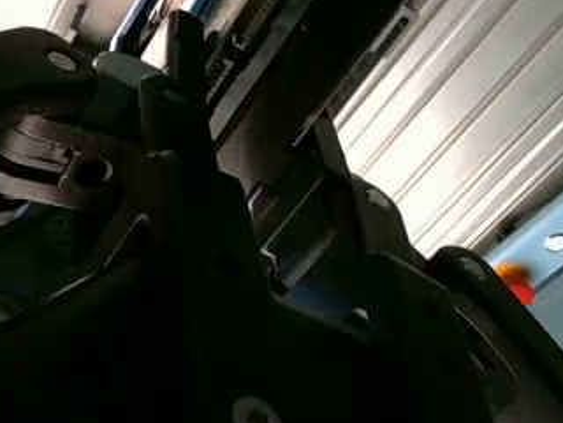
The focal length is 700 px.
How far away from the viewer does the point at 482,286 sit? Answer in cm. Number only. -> 12.8
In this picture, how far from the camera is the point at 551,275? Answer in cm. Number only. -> 59.1
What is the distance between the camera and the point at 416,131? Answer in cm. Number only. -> 53.6
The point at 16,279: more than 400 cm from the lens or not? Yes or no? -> no
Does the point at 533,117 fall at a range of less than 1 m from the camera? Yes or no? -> yes
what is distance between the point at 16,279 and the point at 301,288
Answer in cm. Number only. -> 166.3
